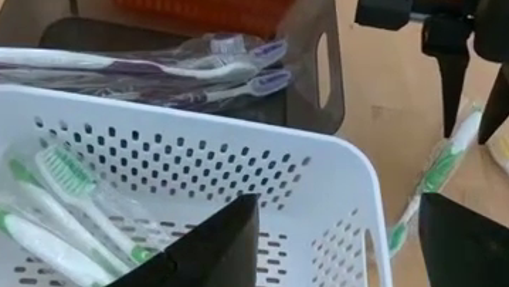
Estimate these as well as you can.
Prompt: how far is the toothbrush near (504, 151) in front of gripper along the direction its pointing
[1] 16.9 centimetres [2] 25.4 centimetres [3] 11.2 centimetres
Response: 2

Prompt: For alignment with the toothbrush near (504, 151), would you move the gripper left or right?
[1] left [2] right
Response: 2

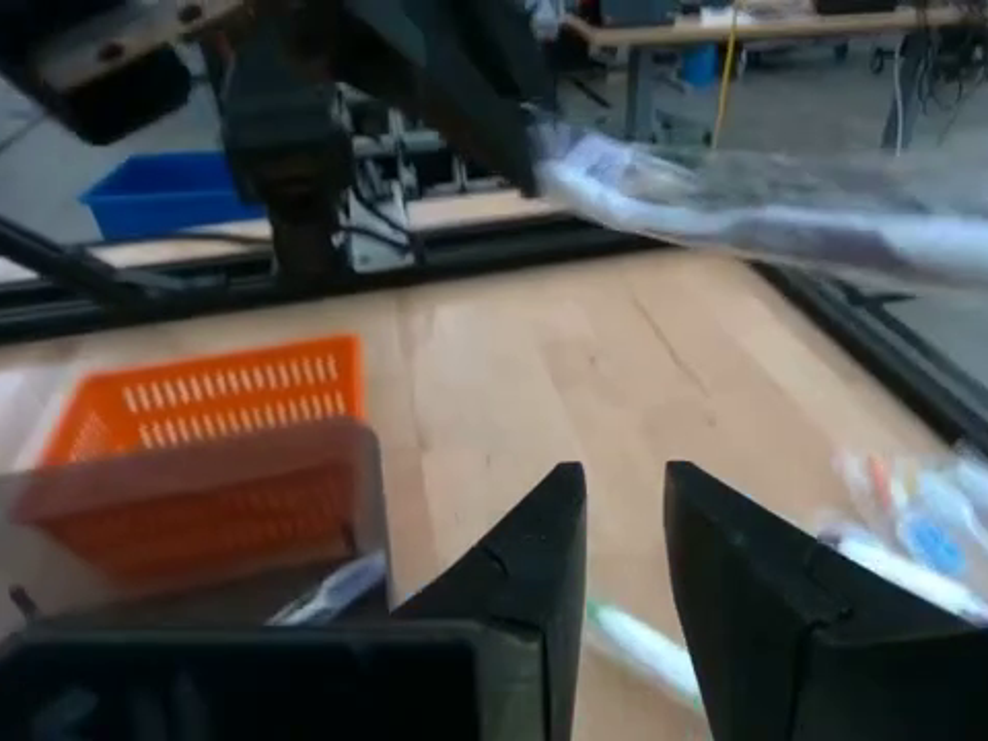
Prompt: how far is the blue-and-white toothbrush near (976, 476) in front of gripper along the direction its pointing
[1] 20.9 centimetres [2] 12.4 centimetres
Response: 1

Prompt: For alignment with the blue-and-white toothbrush near (976, 476), would you move the gripper left or right?
[1] right [2] left
Response: 1

